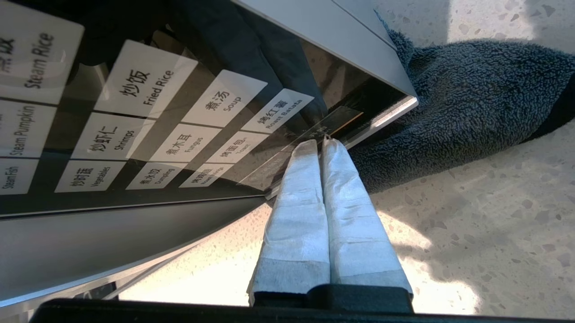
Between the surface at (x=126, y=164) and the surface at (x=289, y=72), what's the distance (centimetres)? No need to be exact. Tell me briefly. Roughly 6cm in a straight line.
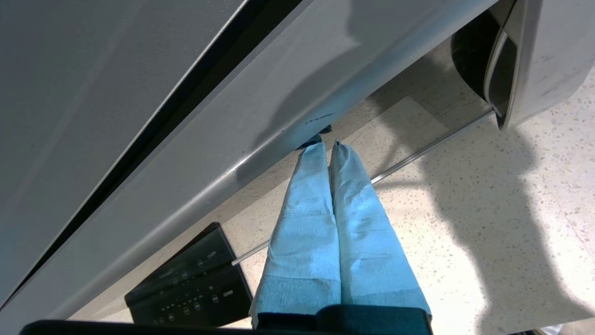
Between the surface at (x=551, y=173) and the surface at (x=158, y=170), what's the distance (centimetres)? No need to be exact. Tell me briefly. Roughly 31cm in a straight line.
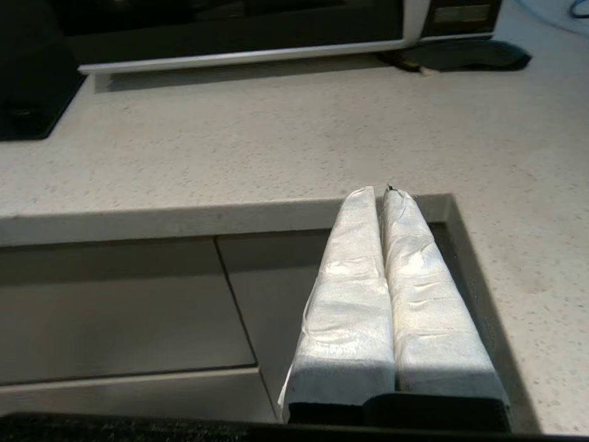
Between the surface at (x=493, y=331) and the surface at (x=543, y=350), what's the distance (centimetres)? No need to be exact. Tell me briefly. Roughly 3cm in a straight line.
